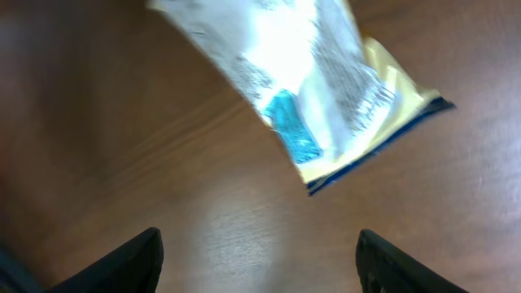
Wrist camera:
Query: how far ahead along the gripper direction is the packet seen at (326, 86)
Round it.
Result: I'd say 0.11 metres.
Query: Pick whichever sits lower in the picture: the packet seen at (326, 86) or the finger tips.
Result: In the picture, the finger tips appear lower than the packet seen at (326, 86).
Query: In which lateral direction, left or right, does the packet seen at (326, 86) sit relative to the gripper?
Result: From what I can see, right.
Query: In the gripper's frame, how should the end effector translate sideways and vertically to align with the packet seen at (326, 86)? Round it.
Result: It's 0.05 metres right and 0.03 metres up.
